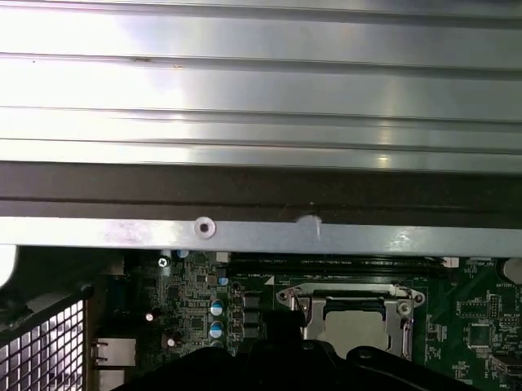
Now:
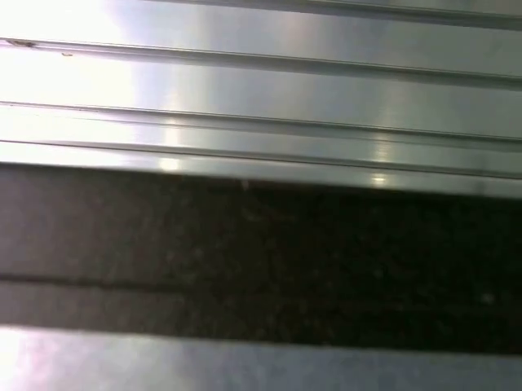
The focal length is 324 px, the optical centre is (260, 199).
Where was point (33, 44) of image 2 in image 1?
[149, 59]
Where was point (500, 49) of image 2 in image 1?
out of view
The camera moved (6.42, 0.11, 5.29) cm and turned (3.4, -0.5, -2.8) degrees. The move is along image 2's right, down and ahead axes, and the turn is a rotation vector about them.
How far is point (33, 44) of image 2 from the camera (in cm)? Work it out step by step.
In image 1: (149, 59)
Lens distortion: small
Without the rotation = (149, 59) rotated by (-3.4, 0.5, 2.8) degrees = (161, 77)
Disparity in x = 161 - 33 = 128 px
Pixels from centre = 161 - 260 = -99 px
Depth = (focal length * move right - pixels from centre * move ahead) / disparity = (324 * 6.42 - (-99) * 5.29) / 128 = (2080.08 - (-523.71)) / 128 = 2603.79 / 128 = 20.3 cm
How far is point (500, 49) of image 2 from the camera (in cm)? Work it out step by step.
In image 1: out of view, so can't triangulate
Depth by eye ~ 20.3 cm
